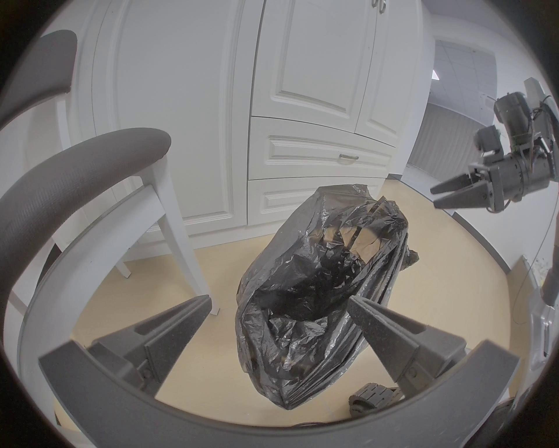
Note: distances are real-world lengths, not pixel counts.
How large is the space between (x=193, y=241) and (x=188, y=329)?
0.52 m

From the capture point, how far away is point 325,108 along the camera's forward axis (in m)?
0.39

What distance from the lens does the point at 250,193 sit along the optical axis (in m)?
0.48

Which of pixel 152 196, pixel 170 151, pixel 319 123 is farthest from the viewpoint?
pixel 319 123

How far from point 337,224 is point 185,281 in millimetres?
487

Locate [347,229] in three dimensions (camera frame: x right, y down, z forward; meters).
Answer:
(0.135, 0.011, 0.281)

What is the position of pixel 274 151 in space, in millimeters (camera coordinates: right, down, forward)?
(-11, -215, 422)

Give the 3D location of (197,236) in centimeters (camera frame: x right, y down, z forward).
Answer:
(-29.3, 4.6, 50.3)

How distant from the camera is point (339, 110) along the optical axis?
16.00 inches

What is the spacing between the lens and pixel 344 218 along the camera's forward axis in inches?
10.62

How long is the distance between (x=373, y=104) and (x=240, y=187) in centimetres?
60.3

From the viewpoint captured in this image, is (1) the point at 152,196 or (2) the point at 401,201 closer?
(1) the point at 152,196

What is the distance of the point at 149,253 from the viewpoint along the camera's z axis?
45.4 cm

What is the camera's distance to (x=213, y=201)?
0.44 m

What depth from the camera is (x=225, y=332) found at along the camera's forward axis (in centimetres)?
33.7

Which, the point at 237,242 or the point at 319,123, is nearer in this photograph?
the point at 319,123

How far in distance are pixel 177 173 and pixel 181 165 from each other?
27 mm

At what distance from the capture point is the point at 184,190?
1.247 feet

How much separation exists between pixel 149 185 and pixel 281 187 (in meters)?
0.42

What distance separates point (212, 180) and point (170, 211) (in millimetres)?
270

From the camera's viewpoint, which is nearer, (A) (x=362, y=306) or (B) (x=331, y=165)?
(A) (x=362, y=306)

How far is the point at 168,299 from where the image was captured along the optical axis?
371 millimetres

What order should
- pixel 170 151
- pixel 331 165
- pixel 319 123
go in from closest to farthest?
pixel 170 151 < pixel 319 123 < pixel 331 165
